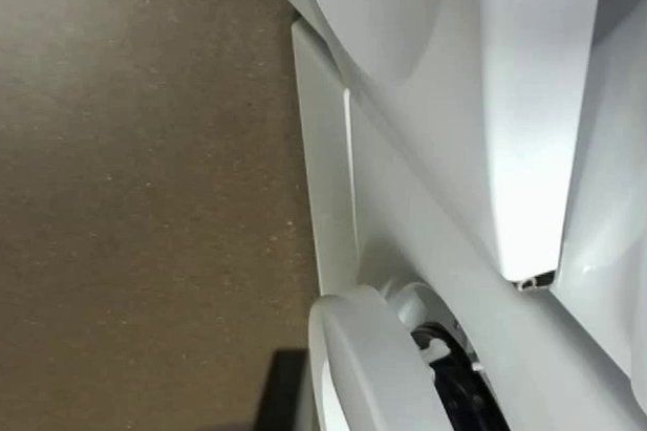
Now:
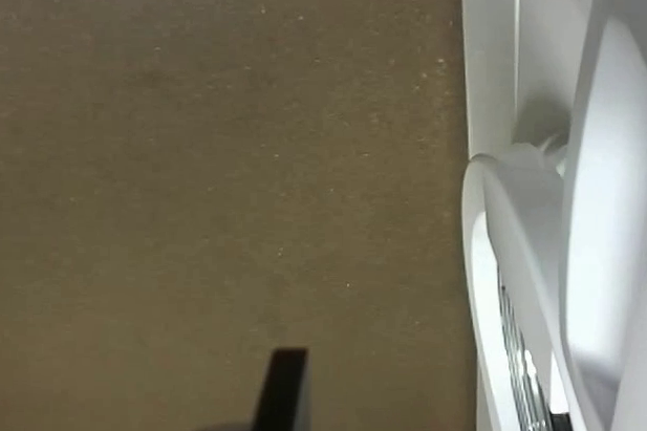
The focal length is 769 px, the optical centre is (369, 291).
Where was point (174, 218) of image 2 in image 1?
[11, 394]
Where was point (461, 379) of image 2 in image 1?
out of view
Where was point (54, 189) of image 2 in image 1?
out of view
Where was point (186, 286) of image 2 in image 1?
out of view
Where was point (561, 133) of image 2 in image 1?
[398, 275]
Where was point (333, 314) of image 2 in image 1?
out of view
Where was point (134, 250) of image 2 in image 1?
out of view
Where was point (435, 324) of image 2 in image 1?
out of view
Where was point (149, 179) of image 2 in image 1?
out of view
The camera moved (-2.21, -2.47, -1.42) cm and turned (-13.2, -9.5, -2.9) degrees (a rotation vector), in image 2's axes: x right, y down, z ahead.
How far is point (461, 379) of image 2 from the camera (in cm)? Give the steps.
In image 1: out of view, so can't triangulate
Estimated depth ≈ 148.2 cm
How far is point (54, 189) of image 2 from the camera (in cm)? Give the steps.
In image 1: out of view, so can't triangulate
Estimated depth ≈ 108.7 cm
